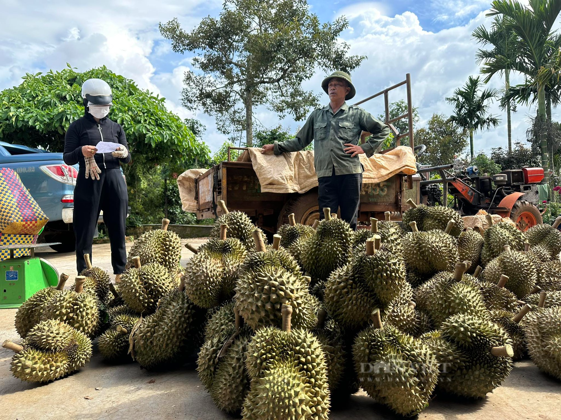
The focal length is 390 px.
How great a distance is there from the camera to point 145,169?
1448 cm

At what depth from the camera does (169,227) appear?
13680 millimetres

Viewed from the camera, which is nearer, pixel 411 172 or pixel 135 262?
pixel 135 262

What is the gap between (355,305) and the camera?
1.85 meters

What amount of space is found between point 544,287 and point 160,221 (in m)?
14.6

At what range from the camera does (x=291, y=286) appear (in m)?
1.79

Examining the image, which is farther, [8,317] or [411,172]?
[411,172]

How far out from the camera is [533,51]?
2033 centimetres

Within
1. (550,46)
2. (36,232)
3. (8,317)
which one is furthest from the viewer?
(550,46)

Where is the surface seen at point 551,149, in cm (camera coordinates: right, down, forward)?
(1511, -338, 2198)

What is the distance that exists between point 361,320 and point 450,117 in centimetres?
3246

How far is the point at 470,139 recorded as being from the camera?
98.7 ft

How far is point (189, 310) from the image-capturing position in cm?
226

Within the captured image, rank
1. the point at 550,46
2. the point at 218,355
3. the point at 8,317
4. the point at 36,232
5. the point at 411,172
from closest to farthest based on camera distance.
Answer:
the point at 218,355 → the point at 8,317 → the point at 36,232 → the point at 411,172 → the point at 550,46

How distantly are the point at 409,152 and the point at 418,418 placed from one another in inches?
222

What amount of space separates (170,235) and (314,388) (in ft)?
6.03

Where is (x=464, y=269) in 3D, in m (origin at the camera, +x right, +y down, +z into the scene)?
(1.08, 0.35, 2.30)

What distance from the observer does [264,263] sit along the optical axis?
1.92 meters

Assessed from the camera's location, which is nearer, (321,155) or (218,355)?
(218,355)

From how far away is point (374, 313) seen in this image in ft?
5.96

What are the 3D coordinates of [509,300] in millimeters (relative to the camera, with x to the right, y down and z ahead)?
(1512, 595, 2605)

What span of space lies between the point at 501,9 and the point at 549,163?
8925 mm

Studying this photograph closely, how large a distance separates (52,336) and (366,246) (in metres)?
1.84
